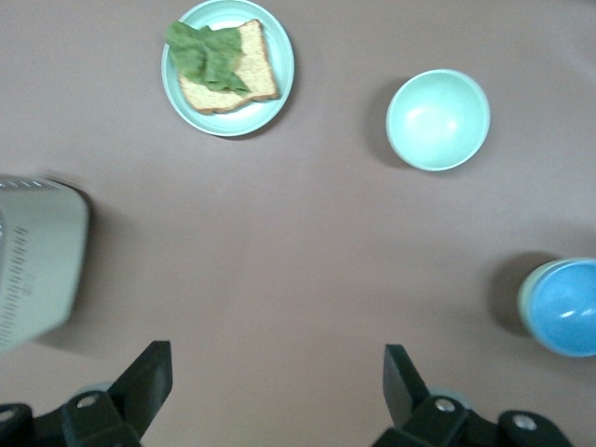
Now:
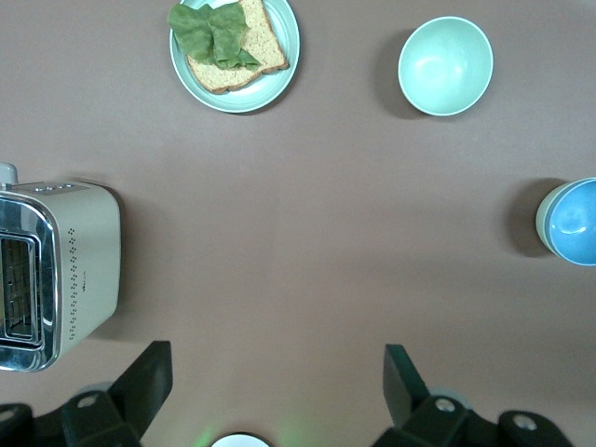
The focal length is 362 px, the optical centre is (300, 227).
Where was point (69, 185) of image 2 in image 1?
[37, 183]
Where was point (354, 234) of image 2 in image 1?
[324, 278]
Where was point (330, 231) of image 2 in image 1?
[299, 271]
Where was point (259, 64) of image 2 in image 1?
[249, 91]
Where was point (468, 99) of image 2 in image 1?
[459, 156]
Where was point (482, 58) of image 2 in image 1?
[478, 117]
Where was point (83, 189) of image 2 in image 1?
[50, 189]
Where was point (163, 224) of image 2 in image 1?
[129, 237]
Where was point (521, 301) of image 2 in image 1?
[496, 380]
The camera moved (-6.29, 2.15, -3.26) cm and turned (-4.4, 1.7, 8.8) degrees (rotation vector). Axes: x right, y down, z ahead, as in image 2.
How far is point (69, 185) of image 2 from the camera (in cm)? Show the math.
Match in image 1: (37, 183)
Lens distortion: small
Without the rotation = (37, 183) rotated by (4.4, -1.7, -8.8) degrees = (12, 196)
Shift in x = 12 − 69 = -57 px
Pixels from centre = 12 − 300 = -288 px
Depth = (focal length × move right − pixels from centre × move ahead) ÷ shift = (362 × (-6.29) − (-288) × (-3.26)) ÷ (-57) = (-2276.98 − 938.88) ÷ (-57) = -3215.86 ÷ (-57) = 56.4 cm
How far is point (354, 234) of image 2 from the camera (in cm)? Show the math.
Match in image 1: (324, 278)
Lens distortion: small
Without the rotation = (324, 278) rotated by (4.4, -1.7, -8.8) degrees = (318, 247)
Shift in x = 318 − 354 = -36 px
Pixels from centre = 318 − 300 = 18 px
Depth = (focal length × move right − pixels from centre × move ahead) ÷ shift = (362 × (-6.29) − 18 × (-3.26)) ÷ (-36) = (-2276.98 − (-58.68)) ÷ (-36) = -2218.3 ÷ (-36) = 61.6 cm
